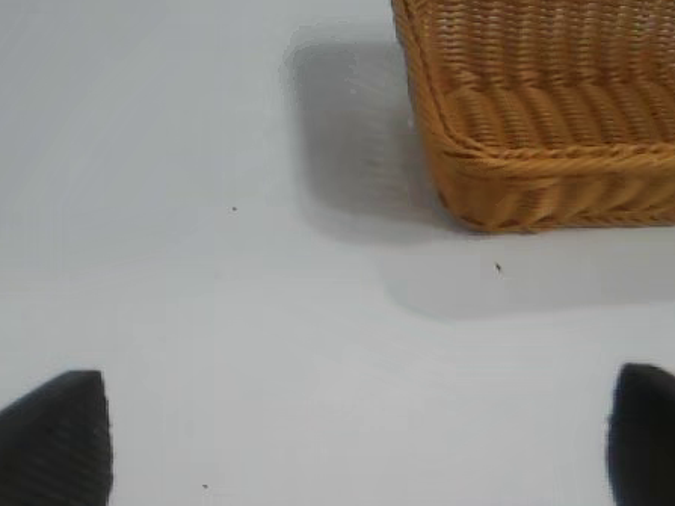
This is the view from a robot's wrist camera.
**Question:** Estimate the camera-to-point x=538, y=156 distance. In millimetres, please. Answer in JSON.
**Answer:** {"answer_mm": 393}

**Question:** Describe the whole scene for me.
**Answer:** A brown woven basket sits at the top right on a white surface, partly cut off by the edge of the photo, and the part of its inside that shows looks empty. The surface has soft shadows near the basket and a few tiny dark specks. Two dark, blurry gripper fingers reach in at the bottom left and bottom right corners.

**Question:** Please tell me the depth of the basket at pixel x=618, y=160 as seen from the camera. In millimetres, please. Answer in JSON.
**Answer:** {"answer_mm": 394}

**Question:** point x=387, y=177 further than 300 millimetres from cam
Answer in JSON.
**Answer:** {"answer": true}

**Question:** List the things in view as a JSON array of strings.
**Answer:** ["brown woven basket", "white surface", "small dark specks", "two dark gripper fingers"]

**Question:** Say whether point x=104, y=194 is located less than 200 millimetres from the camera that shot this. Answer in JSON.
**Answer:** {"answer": false}

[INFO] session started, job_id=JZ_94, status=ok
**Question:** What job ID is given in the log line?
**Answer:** The job ID is JZ_94.

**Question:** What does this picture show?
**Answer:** It shows part of a brown woven basket on a plain white surface, with two dark gripper fingers at the lower edges of the view.

